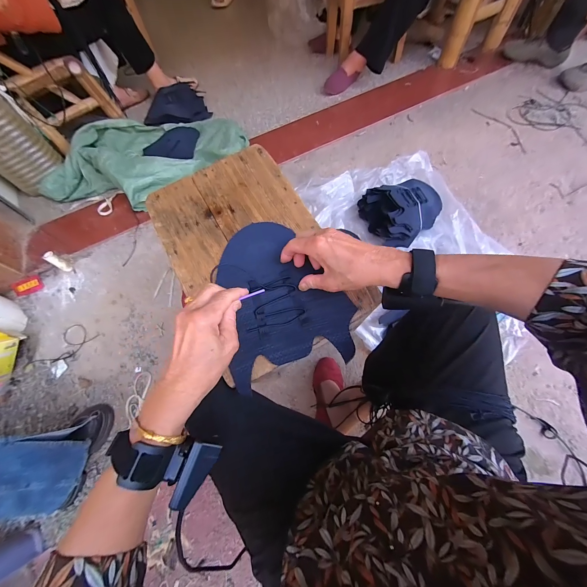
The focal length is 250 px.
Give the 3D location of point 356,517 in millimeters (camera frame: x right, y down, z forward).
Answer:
(60, 212, 237)

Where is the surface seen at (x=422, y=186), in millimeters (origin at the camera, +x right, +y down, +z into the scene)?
(441, -366, 853)

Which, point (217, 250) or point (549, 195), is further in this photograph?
point (549, 195)

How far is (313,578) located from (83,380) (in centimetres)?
90.2

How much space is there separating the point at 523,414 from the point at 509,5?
1.59 m

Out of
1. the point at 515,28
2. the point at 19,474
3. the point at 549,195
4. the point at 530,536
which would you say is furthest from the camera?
the point at 515,28

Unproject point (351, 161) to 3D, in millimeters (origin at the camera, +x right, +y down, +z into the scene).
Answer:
(229, -524, 993)

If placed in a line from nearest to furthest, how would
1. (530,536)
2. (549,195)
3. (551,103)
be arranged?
(530,536) < (549,195) < (551,103)

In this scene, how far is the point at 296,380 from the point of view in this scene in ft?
2.42

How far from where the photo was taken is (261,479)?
348 mm

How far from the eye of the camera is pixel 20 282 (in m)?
0.85

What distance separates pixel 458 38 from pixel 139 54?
1.33 meters

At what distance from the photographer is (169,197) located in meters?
0.45

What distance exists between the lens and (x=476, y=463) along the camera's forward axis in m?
0.34

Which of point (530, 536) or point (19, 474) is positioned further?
point (19, 474)

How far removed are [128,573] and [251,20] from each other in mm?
2436

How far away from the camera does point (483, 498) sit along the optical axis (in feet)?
0.68

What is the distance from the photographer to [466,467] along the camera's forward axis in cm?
32.3

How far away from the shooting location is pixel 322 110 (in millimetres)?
1094

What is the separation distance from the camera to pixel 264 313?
1.201ft

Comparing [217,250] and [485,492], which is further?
[217,250]

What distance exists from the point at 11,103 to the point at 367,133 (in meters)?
1.25

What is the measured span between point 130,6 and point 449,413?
1931 millimetres
